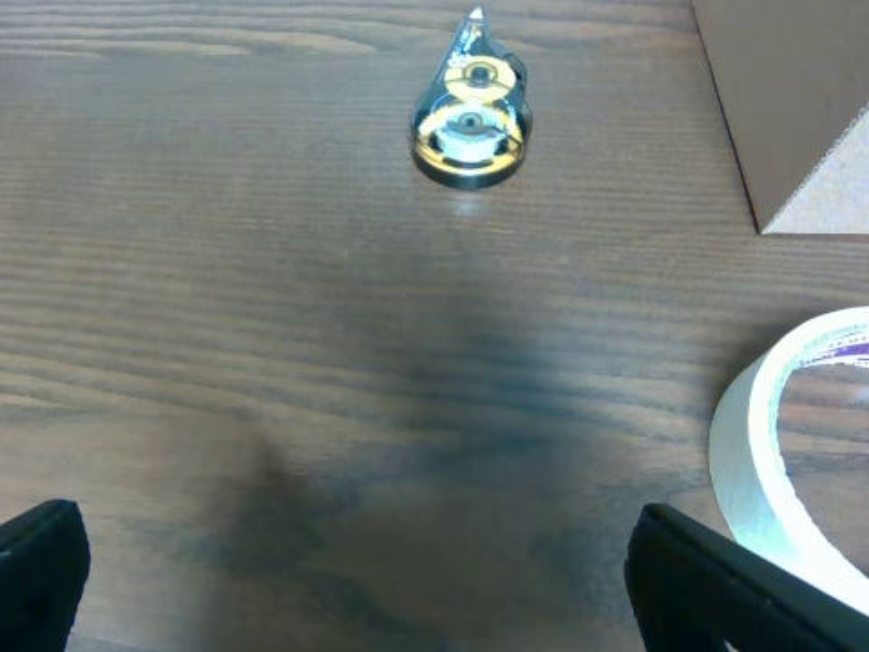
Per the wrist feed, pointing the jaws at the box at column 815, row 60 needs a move up.
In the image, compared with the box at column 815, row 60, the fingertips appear lower.
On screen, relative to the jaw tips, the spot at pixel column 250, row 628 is lower.
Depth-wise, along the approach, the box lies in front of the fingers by 12cm.
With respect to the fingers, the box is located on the right.
